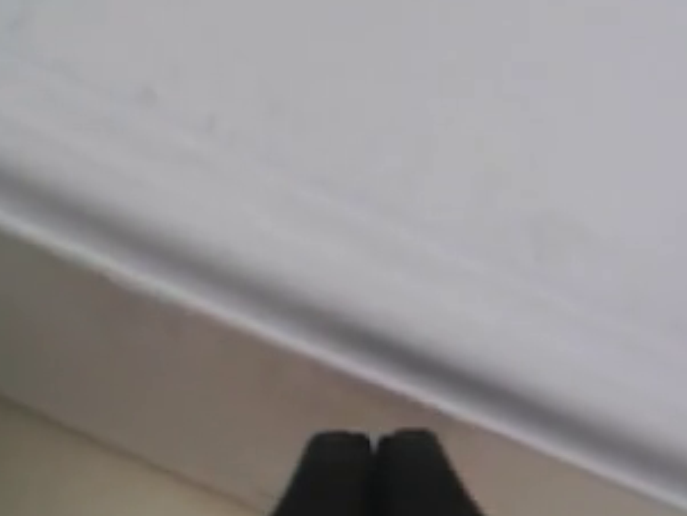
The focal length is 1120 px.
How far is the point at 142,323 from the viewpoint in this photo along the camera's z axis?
0.143 m

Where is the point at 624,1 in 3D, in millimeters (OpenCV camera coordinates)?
(42, -39, 168)

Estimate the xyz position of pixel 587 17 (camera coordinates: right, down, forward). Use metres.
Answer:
(0.036, -0.035, 0.164)

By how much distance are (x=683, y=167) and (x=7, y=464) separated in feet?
0.353

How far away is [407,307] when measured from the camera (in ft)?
0.420

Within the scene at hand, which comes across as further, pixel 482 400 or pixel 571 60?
pixel 571 60

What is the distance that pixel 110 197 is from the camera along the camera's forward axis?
126 millimetres

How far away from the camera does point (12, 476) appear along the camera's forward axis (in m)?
0.172

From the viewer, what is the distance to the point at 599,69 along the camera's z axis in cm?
15.8

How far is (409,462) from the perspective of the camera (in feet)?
0.355

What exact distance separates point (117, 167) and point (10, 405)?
0.214 feet

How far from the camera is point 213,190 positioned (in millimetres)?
129

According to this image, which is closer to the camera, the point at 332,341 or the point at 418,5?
the point at 332,341

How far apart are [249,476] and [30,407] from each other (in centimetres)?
3.6

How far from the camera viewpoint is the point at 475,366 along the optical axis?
0.417 feet

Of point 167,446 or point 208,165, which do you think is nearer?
point 208,165

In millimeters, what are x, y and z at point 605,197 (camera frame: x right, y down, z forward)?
(34, -8, 145)

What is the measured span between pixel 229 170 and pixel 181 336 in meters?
0.024

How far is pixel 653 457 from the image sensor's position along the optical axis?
0.127 metres

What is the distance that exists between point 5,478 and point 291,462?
0.044 metres

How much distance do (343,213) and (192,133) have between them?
0.020 m
